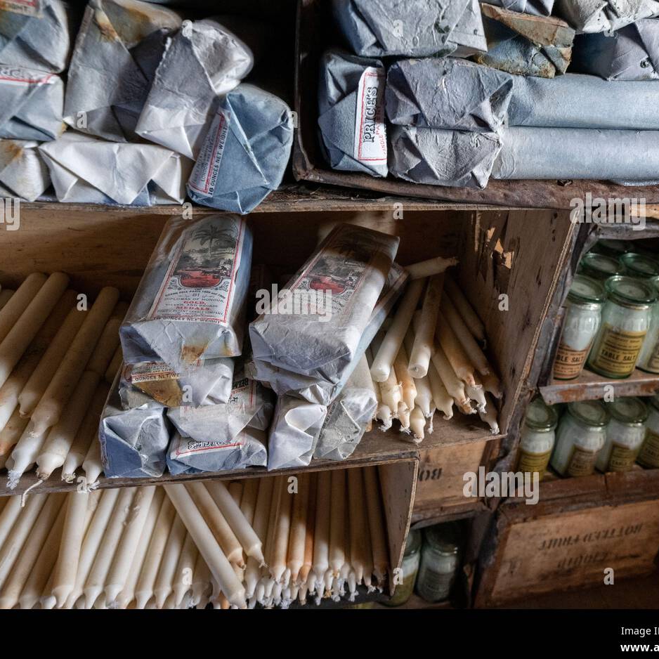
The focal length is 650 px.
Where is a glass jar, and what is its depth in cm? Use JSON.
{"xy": [622, 326], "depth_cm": 75.4}
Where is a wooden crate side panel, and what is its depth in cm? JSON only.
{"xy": [582, 547], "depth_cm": 95.1}
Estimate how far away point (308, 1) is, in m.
0.507
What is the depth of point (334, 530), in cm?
81.5
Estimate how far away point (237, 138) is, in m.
0.511
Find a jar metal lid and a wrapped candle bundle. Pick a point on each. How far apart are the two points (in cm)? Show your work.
Jar metal lid: at (630, 291), depth ≈ 77.6 cm
Wrapped candle bundle: at (616, 154), depth ≈ 57.0 cm
Gap across the image ≈ 15.8 cm
Depth gap = 77.6 - 57.0 = 20.6 cm
Straight-line distance = √(gap across the image² + depth gap²) = √(15.8² + 20.6²) = 26.0 cm
